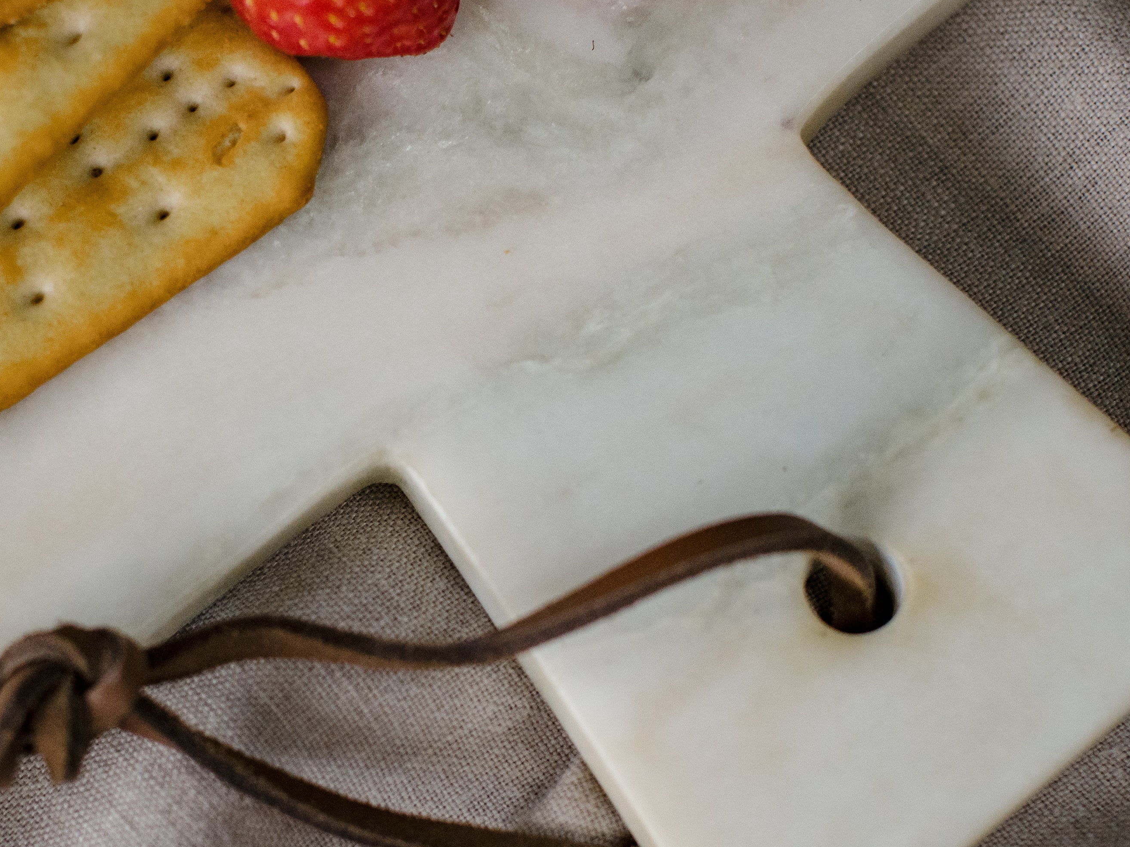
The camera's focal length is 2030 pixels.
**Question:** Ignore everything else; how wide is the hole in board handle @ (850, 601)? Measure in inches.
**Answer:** around 0.5in

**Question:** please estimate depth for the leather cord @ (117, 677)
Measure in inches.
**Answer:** around 10.1in

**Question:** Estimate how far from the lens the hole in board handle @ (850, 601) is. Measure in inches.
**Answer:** around 11.1in

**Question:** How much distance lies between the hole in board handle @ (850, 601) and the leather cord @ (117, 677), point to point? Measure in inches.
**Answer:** around 3.9in

